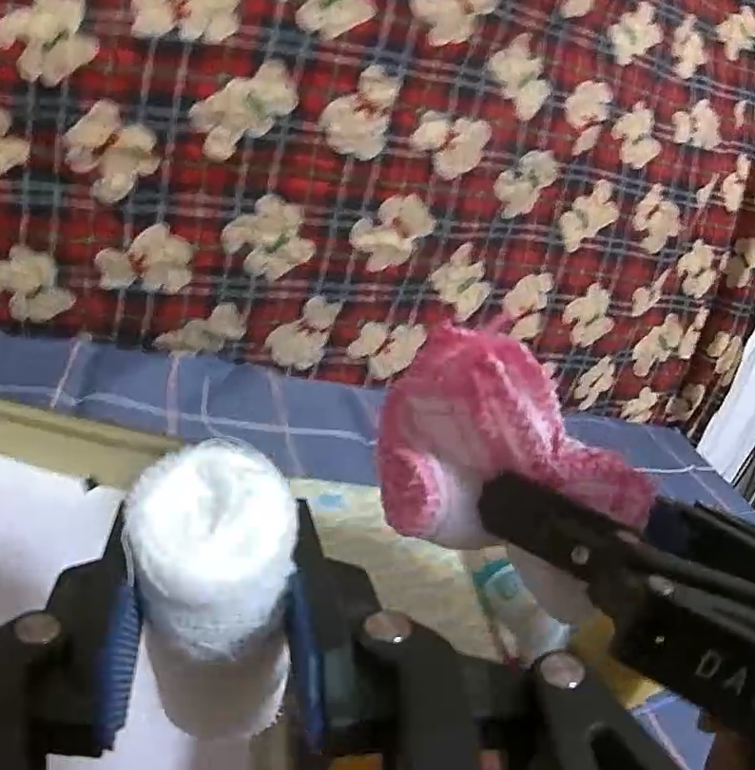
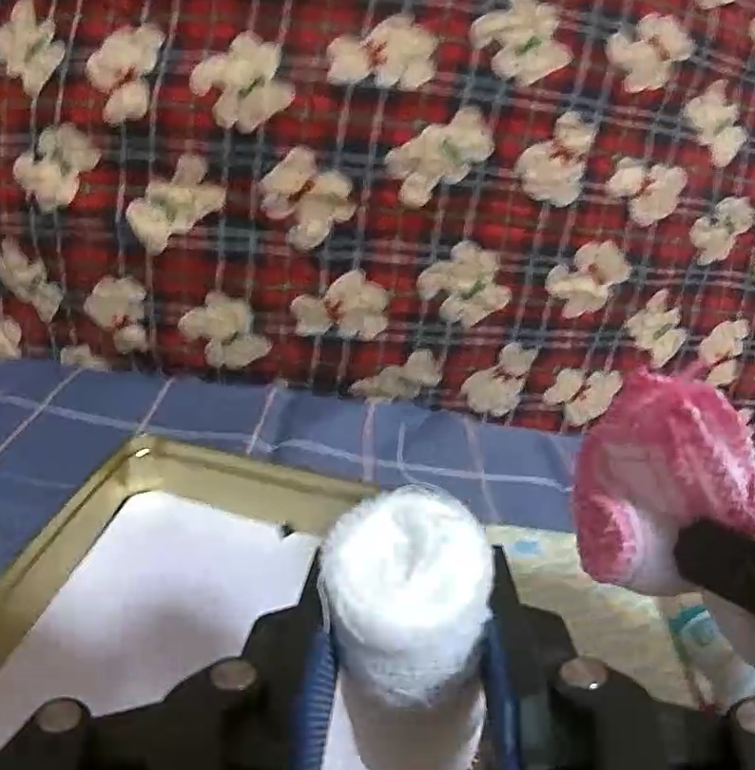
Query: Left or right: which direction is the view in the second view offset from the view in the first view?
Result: left
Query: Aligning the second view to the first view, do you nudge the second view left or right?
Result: left
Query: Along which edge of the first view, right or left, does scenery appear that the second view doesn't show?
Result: right
